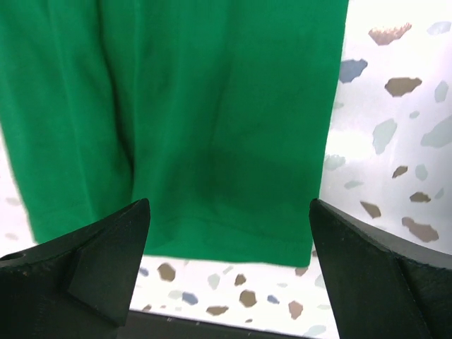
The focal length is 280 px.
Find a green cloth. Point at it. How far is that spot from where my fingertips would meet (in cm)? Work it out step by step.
Where the fingertips would meet: pixel (229, 207), depth ≈ 14.9 cm
Green cloth: pixel (188, 105), depth ≈ 16.9 cm
Ahead = object depth − fingertip depth = 16.9 − 14.9 = 2.0 cm
Right of the fingertips ≈ -2.5 cm
Down from the fingertips ≈ -6.0 cm
Straight-line distance = √(ahead² + right² + down²) = √(2.0² + (-2.5)² + (-6.0)²) = 6.8 cm
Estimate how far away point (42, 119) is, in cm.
17.9
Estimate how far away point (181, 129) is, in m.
0.17
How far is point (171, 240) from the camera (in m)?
0.20
